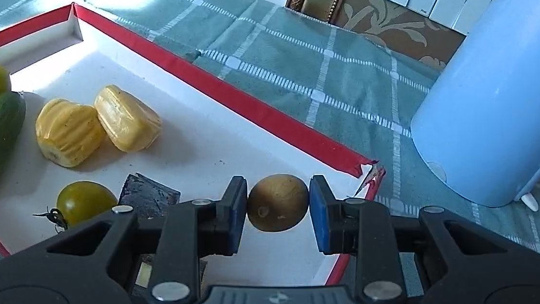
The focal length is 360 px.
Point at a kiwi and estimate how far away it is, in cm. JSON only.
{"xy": [279, 198], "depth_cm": 12.6}
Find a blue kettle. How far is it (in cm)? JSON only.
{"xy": [496, 120], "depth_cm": 27.7}
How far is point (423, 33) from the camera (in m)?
0.555
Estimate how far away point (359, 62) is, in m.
0.440
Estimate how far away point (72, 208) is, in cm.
15.9
